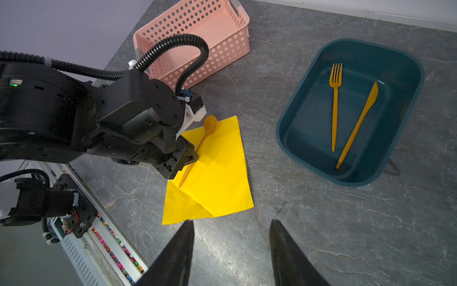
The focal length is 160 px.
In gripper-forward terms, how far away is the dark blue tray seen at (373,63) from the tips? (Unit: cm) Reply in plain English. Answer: Projected onto the approach axis, the distance from the fingertips to the dark blue tray seen at (373,63) comes to 27.2 centimetres.
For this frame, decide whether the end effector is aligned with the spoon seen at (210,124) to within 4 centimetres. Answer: nope
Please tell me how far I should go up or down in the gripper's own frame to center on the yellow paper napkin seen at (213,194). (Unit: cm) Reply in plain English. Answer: The gripper's vertical error to the yellow paper napkin seen at (213,194), expressed in its own frame, is 17.2 centimetres down.
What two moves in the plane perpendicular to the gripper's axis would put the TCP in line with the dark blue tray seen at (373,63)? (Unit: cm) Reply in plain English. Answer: In the tool frame, pointing the fingers straight at the dark blue tray seen at (373,63) calls for a shift of 28.0 centimetres right and 6.9 centimetres up.
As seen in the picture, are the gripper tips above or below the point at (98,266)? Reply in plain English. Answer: The gripper tips appear above the point at (98,266) in the picture.
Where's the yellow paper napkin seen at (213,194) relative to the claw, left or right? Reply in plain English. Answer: Relative to my fingers, the yellow paper napkin seen at (213,194) is on my left.
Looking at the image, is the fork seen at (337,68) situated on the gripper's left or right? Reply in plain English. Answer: From the hand's current position, the fork seen at (337,68) is to the right.
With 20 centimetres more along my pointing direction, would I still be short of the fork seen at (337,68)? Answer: yep
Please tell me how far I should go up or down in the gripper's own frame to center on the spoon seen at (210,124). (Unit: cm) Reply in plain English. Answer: The TCP, moving up or down in the tool frame to center on the spoon seen at (210,124), needs to go 6.2 centimetres down.
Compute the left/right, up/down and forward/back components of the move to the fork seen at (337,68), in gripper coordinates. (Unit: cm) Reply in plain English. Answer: The hand-frame displacement from the fingertips to the fork seen at (337,68) is 23.4 centimetres right, 5.6 centimetres up and 30.8 centimetres forward.
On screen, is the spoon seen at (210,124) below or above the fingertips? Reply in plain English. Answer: In the photo, the spoon seen at (210,124) is above the fingertips.
